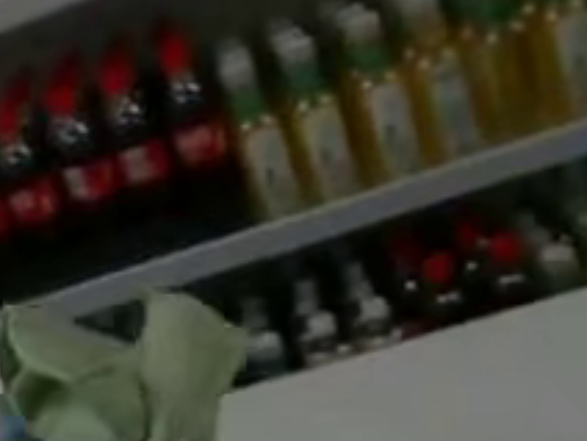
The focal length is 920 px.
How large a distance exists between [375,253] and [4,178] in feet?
1.712

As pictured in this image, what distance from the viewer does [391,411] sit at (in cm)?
53.5

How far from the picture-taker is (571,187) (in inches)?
52.73

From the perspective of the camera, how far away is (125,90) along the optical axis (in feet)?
3.546

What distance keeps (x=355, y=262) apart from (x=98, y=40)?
0.490m

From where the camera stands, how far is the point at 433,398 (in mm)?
538

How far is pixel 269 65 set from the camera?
45.43 inches

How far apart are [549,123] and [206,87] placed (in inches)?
15.64

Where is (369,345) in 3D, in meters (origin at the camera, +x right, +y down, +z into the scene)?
(0.087, 0.153, 1.163)

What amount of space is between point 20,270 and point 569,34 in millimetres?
694

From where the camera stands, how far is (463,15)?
113.1 centimetres

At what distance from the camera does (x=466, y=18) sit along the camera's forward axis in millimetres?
1126

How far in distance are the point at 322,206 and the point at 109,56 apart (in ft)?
1.306

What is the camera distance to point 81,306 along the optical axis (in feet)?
3.660

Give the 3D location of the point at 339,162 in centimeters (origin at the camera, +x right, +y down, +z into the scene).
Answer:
(4.8, -6.8, 111.7)

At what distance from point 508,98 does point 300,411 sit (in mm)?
671

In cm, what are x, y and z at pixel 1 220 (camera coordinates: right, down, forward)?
(-35.8, -0.1, 108.3)

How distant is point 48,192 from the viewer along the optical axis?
3.542ft
